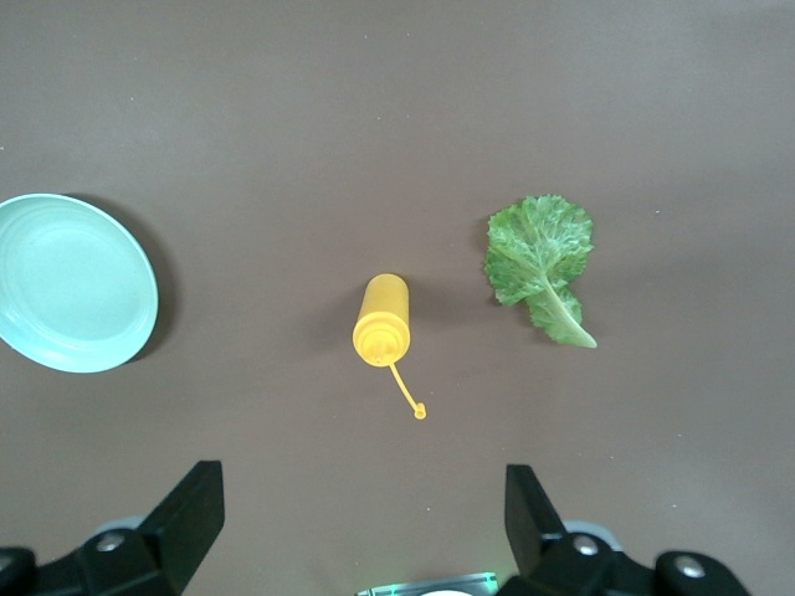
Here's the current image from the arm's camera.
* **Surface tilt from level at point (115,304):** 2 degrees
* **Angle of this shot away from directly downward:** 19 degrees
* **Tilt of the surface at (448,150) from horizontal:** 0 degrees
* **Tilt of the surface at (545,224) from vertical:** 69 degrees
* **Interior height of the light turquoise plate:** 0.018 m
